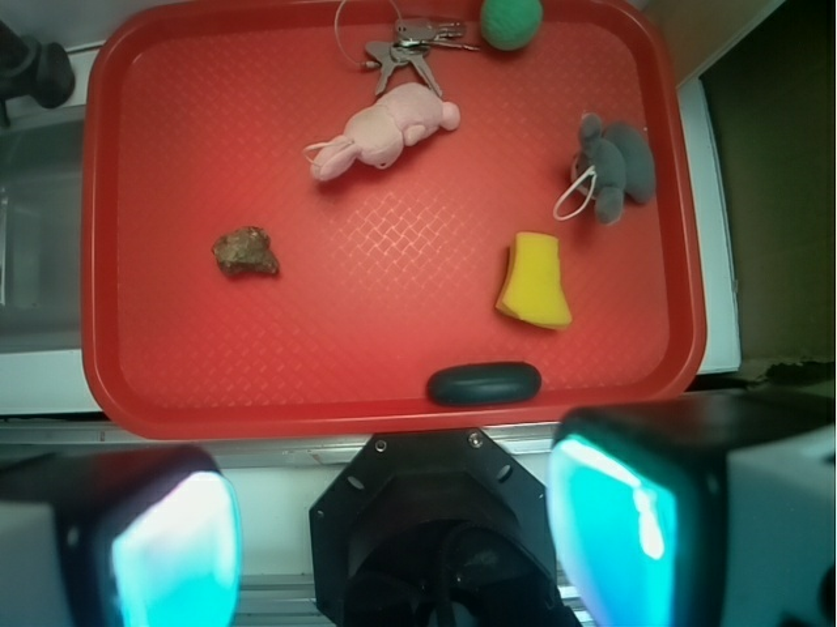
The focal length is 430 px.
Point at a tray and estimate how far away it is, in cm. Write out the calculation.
Location: (213, 92)
Endpoints: (84, 222), (692, 208)
Apparent size = sqrt((692 - 84)**2 + (222 - 208)**2) = 608 px
Real size ~ 42.1 cm
Distance from the camera = focal length * real size / apparent size = 430 * 42.1 / 608 = 29.8 cm
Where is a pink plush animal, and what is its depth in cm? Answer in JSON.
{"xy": [408, 114], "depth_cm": 27.7}
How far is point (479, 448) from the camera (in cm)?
26.9
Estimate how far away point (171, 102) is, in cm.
30.5
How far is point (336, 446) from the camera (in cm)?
28.9
